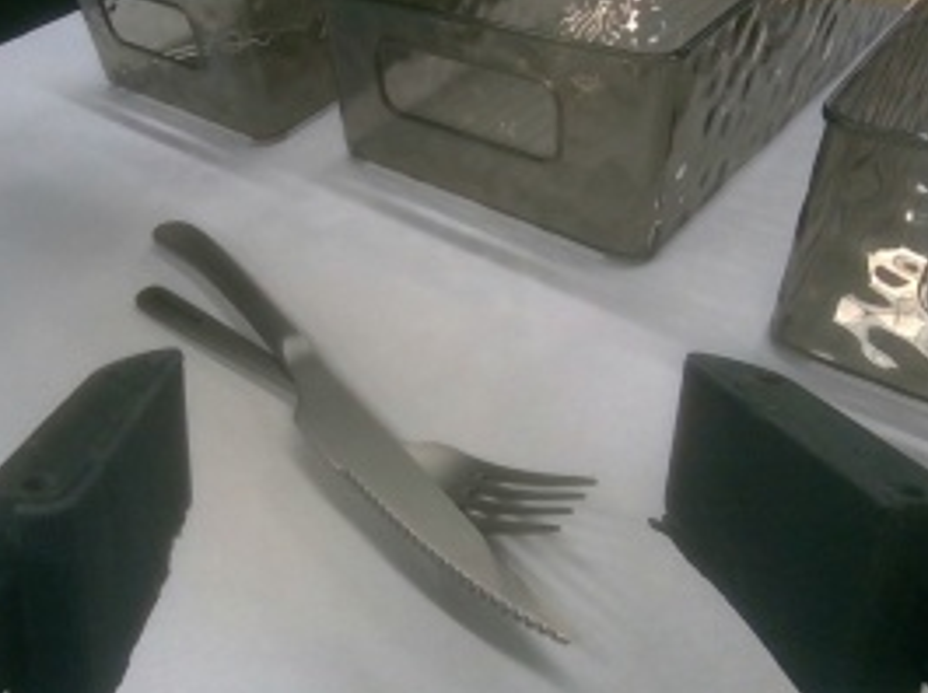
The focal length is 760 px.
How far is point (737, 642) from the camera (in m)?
0.173
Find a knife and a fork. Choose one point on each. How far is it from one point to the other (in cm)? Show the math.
Knife: at (337, 425), depth ≈ 22.7 cm
Fork: at (502, 495), depth ≈ 20.8 cm
Gap across the image ≈ 4.9 cm
Depth gap = 22.7 − 20.8 = 1.9 cm
Straight-line distance = √(gap across the image² + depth gap²) = √(4.9² + 1.9²) = 5.3 cm
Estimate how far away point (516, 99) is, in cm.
25.9
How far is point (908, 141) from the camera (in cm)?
17.1
